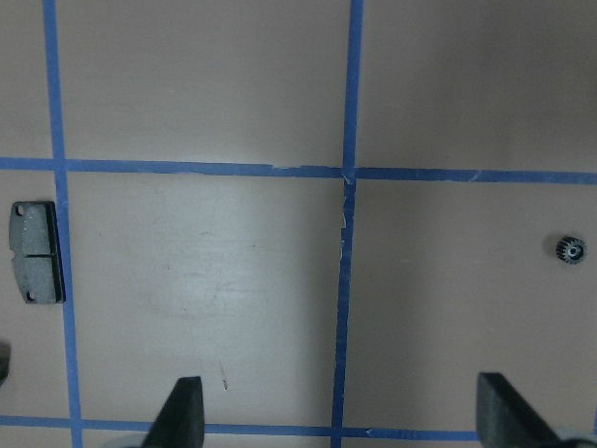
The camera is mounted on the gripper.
[request] Calculate the distance from the spot at pixel (180, 321) to the spot at pixel (101, 142). Answer in centimeters. Answer in a sentence.
[reply] The spot at pixel (180, 321) and the spot at pixel (101, 142) sit about 16.7 cm from each other.
[request] Estimate the distance that separates the spot at pixel (109, 437) and the spot at pixel (310, 185). Answer in centimeters. Answer in a sentence.
[reply] The direct distance between the spot at pixel (109, 437) and the spot at pixel (310, 185) works out to 30.2 cm.
[request] between the spot at pixel (109, 437) and the spot at pixel (207, 96) which is further from camera
Answer in a sentence.
[reply] Ranking the spot at pixel (109, 437) and the spot at pixel (207, 96) by depth, the farther comes out as the spot at pixel (109, 437).
